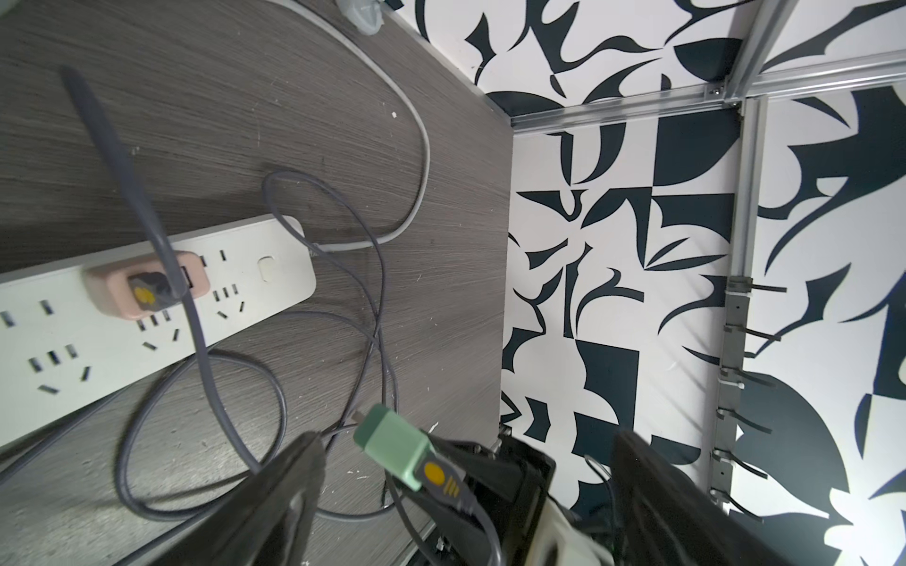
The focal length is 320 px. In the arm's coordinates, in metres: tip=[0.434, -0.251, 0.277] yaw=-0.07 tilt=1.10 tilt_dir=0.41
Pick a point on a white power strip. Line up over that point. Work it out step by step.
White power strip: pixel (108, 356)
Spot straight below the gripper: (166, 347)
Offset right in the picture: about -0.026 m
Offset up in the picture: about 0.001 m
Picture right, in the arm's axes = (cos(yaw), sin(yaw)) = (cos(-0.07), sin(-0.07)) = (0.998, -0.070)
Picture up, in the arm's axes = (-sin(yaw), cos(yaw)) = (0.070, 0.998)
Move = offset right * picture right + offset up * picture up = -0.026 * (0.998, -0.070) + 0.001 * (0.070, 0.998) = (-0.026, 0.003) m
Goal = tip + move = (0.434, -0.251) + (-0.026, 0.003) = (0.408, -0.248) m
Length of the move = sqrt((-0.026)^2 + 0.003^2) = 0.026 m
Lined up to begin with (within 0.02 m)? 0.026 >= 0.02, so no
